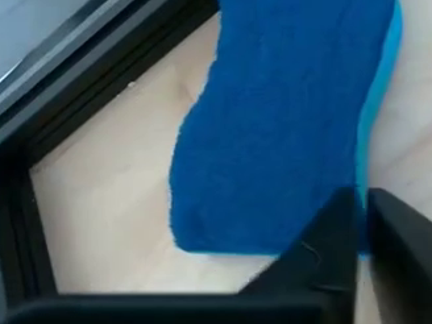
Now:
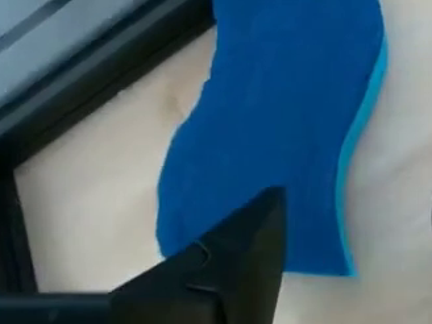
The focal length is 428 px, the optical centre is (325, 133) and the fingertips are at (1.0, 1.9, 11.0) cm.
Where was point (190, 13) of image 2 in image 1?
out of view
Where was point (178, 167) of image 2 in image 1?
[190, 156]
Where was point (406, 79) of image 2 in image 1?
[424, 45]
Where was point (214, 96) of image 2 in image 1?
[222, 77]
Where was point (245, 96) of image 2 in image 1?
[253, 75]
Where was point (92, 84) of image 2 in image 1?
[99, 78]
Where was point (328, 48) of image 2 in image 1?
[339, 16]
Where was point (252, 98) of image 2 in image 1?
[260, 76]
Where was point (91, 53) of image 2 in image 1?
[97, 46]
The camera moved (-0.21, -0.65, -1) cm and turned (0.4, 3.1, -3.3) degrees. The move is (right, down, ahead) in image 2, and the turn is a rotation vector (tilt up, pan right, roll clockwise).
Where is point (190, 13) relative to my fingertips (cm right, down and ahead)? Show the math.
Same point in image 1: out of view, so can't triangulate
Depth by eye ≈ 17.1 cm
Right of the camera = (x - centre x) × depth / focal length = (190 - 325) × 17.1 / 428 = -5.4 cm
Down from the camera = (y - centre y) × depth / focal length = (13 - 133) × 17.1 / 428 = -4.8 cm
Offset = (right, down, depth) - fingertips = (-5.4, -4.8, 17.1) - (1.0, 1.9, 11.0) = (-6.4, -6.7, 6.1) cm
Between the fingers? no
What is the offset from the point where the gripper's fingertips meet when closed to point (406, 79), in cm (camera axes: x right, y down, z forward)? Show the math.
Same point in image 1: (424, 45)
Lens distortion: small
Without the rotation = (424, 45) rotated by (-0.4, -3.1, 3.3) degrees = (405, 54)
Disparity in y = 54 - 79 = -25 px
Pixels from centre = 54 - 133 = -79 px
Depth = (focal length × move down - pixels from centre × move ahead) / disparity = (428 × (-0.65) - (-79) × (-1)) / (-25) = (-278.2 - 79) / (-25) = -357.2 / (-25) = 14.3 cm
Right of the camera = (x - centre x) × depth / focal length = (406 - 325) × 14.3 / 428 = 2.7 cm
Down from the camera = (y - centre y) × depth / focal length = (79 - 133) × 14.3 / 428 = -1.8 cm
Offset = (right, down, depth) - fingertips = (2.7, -1.8, 14.3) - (1.0, 1.9, 11.0) = (1.7, -3.7, 3.3) cm
Between the fingers? no
